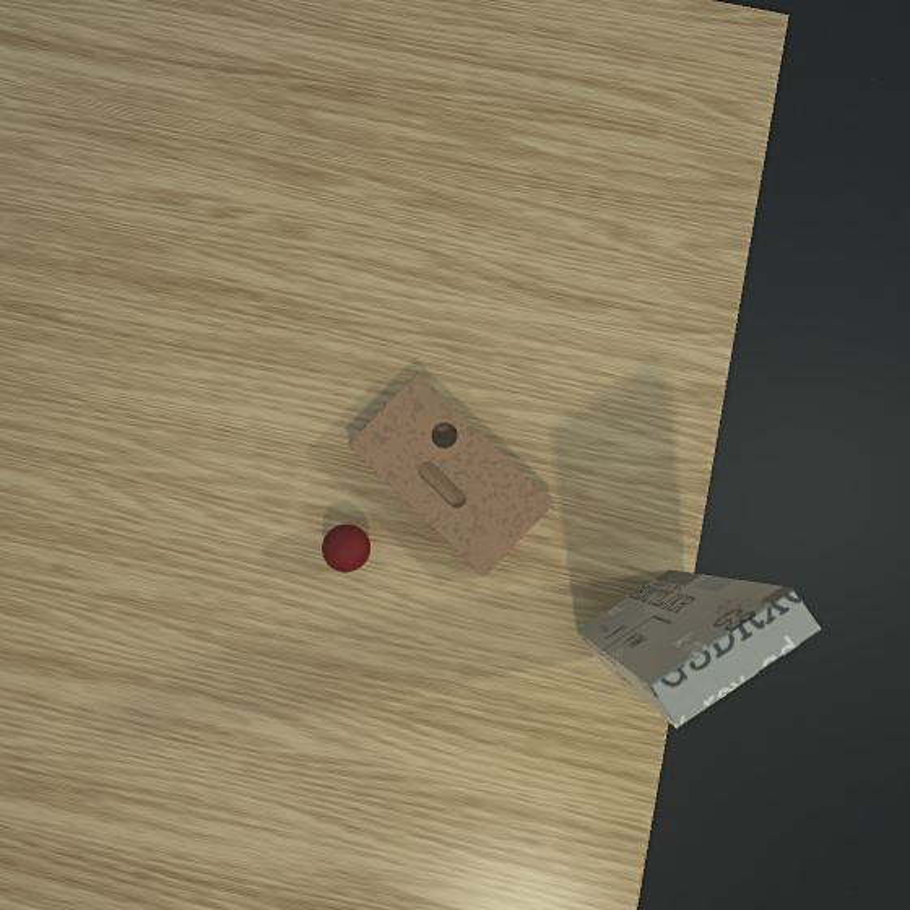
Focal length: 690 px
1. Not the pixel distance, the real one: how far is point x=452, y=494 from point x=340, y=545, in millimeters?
72
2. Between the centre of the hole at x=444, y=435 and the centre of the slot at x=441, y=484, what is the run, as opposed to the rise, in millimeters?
30
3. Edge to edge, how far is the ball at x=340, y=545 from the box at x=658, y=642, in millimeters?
131
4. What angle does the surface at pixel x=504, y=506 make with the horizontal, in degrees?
0
